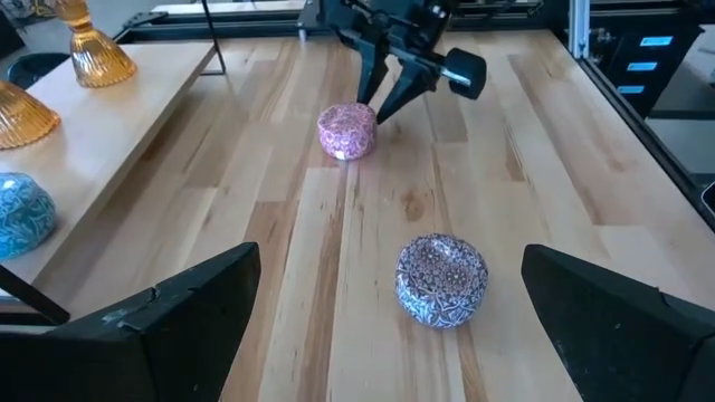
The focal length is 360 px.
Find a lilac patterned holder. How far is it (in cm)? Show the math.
Location: (442, 275)
Endpoints: (442, 235), (442, 327)
Size in pixels = 327 - 235 = 92 px
Actual size ≈ 6.5 cm
Distance = focal length × actual size / size in pixels = 360 × 6.5 / 92 = 25.4 cm
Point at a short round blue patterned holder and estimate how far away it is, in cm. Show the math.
Location: (26, 201)
Endpoints: (27, 175), (27, 251)
Size in pixels = 251 - 175 = 76 px
Actual size ≈ 5.6 cm
Distance = focal length × actual size / size in pixels = 360 × 5.6 / 76 = 26.5 cm
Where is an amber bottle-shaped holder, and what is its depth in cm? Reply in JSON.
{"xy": [105, 66], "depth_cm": 43.7}
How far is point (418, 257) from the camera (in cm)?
25.5
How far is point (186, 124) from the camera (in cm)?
45.6
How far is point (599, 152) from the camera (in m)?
0.39
